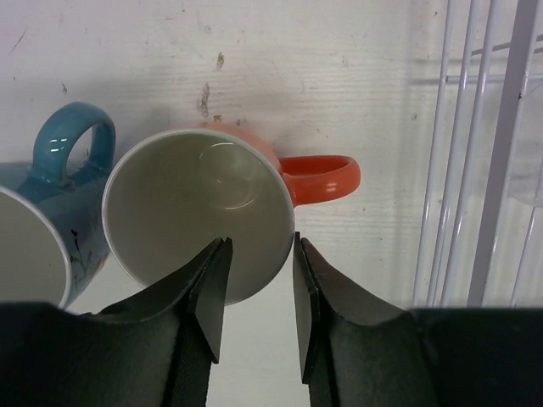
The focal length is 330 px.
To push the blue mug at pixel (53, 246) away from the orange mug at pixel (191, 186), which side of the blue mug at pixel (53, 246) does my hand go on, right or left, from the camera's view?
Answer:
Right.
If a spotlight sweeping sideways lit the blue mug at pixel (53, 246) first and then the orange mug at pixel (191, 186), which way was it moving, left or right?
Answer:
Right.
